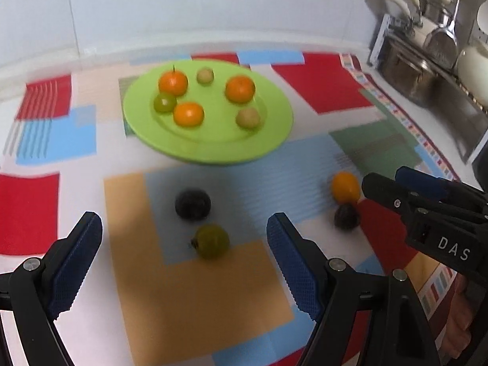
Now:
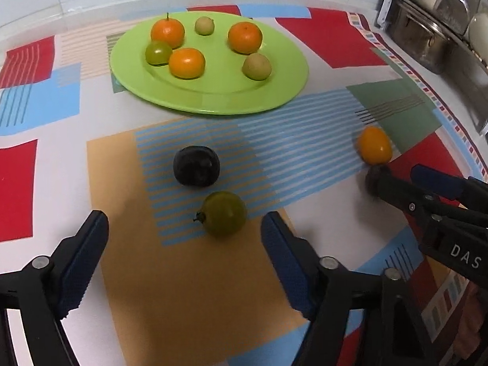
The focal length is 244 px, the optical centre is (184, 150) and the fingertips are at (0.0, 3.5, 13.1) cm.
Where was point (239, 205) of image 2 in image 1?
[224, 236]
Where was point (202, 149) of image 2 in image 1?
[197, 191]
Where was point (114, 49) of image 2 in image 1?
[126, 95]
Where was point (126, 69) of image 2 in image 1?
[136, 116]
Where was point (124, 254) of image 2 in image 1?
[133, 270]
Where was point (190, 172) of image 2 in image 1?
[187, 209]
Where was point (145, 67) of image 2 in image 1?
[153, 115]
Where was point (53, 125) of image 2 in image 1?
[73, 161]
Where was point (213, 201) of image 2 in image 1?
[205, 232]
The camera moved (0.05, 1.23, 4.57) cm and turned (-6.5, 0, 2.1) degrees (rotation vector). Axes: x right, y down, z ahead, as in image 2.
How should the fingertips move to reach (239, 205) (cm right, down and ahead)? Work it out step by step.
Match in image 1: (224, 236)
Lens distortion: too large to triangulate
Depth ~ 13.6 cm
Right of the camera ~ 3.2 cm
Down from the camera ~ 3.2 cm
Offset = (right, down, depth) - fingertips = (3.2, 3.2, 13.6) - (0.0, 3.5, 13.1) = (3.2, -0.3, 0.5) cm
Would closing now pinch that exact spot? maybe
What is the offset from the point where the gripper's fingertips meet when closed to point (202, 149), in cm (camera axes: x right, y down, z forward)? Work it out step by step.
Match in image 1: (197, 191)
Lens distortion: too large to triangulate
Depth ~ 15.7 cm
Right of the camera = (x - centre x) * depth / focal length = (202 - 184) * 15.7 / 244 = 1.2 cm
Down from the camera = (y - centre y) * depth / focal length = (149 - 150) * 15.7 / 244 = -0.1 cm
Offset = (right, down, depth) - fingertips = (1.2, -0.1, 15.7) - (0.0, 3.5, 13.1) = (1.2, -3.6, 2.6) cm
Would closing now pinch that exact spot? no
